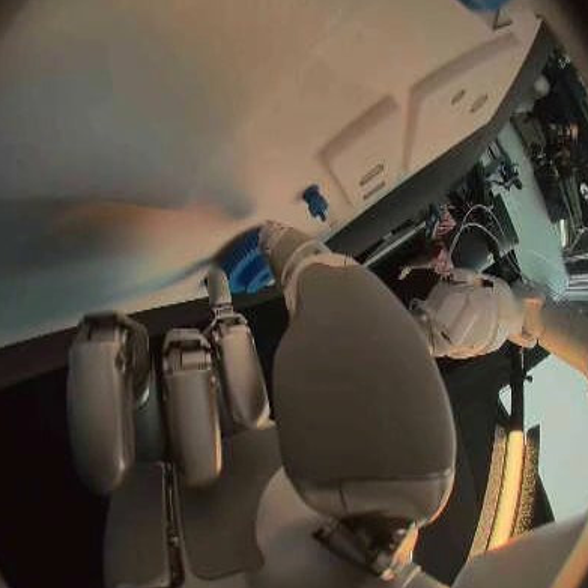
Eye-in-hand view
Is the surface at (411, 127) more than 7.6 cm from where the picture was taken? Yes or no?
Yes.
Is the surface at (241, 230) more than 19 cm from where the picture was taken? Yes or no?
No.
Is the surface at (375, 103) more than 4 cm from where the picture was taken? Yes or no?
Yes.
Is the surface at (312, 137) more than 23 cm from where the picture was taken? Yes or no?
No.
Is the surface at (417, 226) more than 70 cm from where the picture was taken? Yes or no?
Yes.
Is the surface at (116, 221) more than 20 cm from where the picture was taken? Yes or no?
No.
